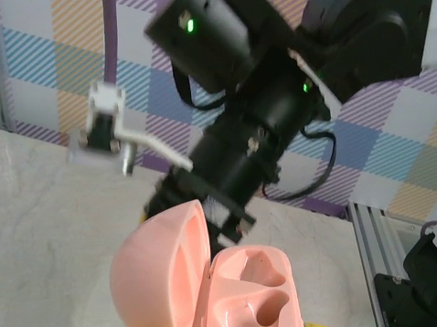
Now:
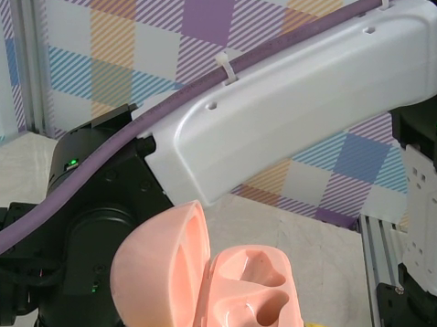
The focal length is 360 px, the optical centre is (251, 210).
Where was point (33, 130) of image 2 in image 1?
out of view
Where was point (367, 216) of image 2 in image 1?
[355, 204]
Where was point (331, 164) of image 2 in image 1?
[319, 152]
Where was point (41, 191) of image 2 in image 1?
[7, 194]
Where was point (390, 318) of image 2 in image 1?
[392, 310]
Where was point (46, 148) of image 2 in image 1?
[7, 145]
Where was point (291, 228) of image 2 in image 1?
[282, 221]
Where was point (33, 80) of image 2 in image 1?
out of view
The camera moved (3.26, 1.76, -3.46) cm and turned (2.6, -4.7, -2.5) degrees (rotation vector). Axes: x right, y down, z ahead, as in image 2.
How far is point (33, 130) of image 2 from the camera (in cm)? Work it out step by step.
Match in image 1: out of view, so can't triangulate
Depth ≈ 78.0 cm
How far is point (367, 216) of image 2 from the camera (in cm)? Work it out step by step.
Match in image 1: (355, 204)
Lens distortion: small
Without the rotation = (355, 204) rotated by (-2.6, 4.7, 2.5) degrees = (388, 226)
Parallax in x = 388 − 367 = 21 px
Pixels from centre = 388 − 251 = 137 px
Depth = (focal length × move right − pixels from centre × move ahead) / parallax = (360 × 3.26 − 137 × (-3.46)) / 21 = (1173.6 − (-474.02)) / 21 = 1647.62 / 21 = 78.5 cm
